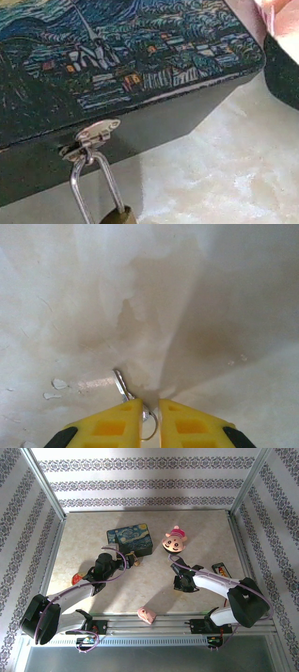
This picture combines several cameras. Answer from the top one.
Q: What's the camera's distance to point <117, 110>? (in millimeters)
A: 187
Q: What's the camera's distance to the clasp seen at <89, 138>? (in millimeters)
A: 188
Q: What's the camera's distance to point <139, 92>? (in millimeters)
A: 197
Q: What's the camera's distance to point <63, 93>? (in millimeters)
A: 179
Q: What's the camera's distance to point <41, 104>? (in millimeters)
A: 171
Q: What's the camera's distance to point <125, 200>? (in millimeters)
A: 263
